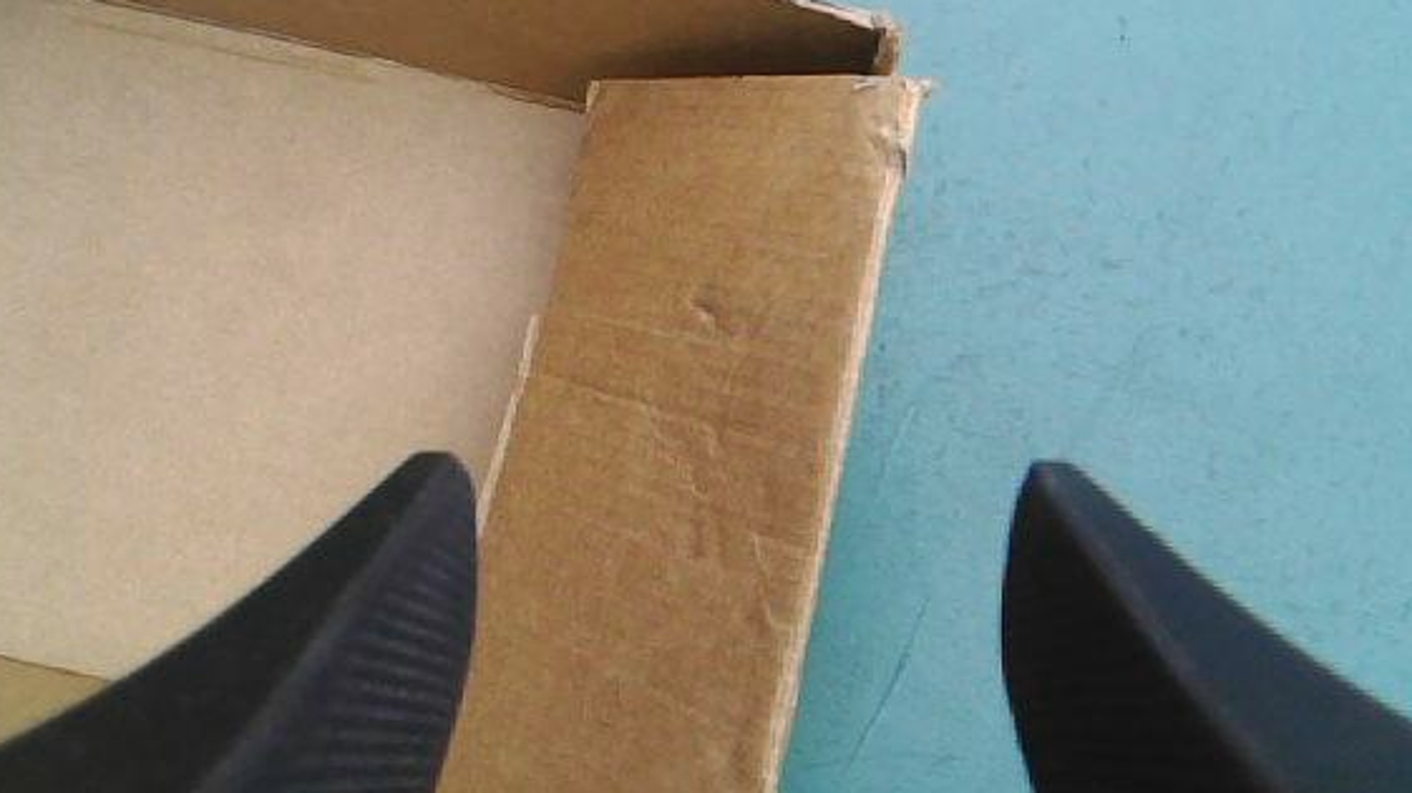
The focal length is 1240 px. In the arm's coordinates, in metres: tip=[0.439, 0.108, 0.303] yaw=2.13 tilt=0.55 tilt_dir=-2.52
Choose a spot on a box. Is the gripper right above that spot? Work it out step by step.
Box: at (323, 182)
Where the gripper would land: (751, 505)
Offset right in the picture ≈ -0.121 m
Offset up in the picture ≈ 0.082 m
Picture right, in the arm's axes = (cos(yaw), sin(yaw)) = (cos(2.13), sin(2.13)) = (-0.531, 0.848)
Picture up, in the arm's axes = (-sin(yaw), cos(yaw)) = (-0.848, -0.531)
Move = offset right * picture right + offset up * picture up = -0.121 * (-0.531, 0.848) + 0.082 * (-0.848, -0.531) = (-0.005, -0.146) m
Goal = tip + move = (0.439, 0.108) + (-0.005, -0.146) = (0.434, -0.038) m
Length of the move = sqrt((-0.005)^2 + (-0.146)^2) = 0.146 m
Lined up (within 0.02 m)? 0.146 >= 0.02, so no
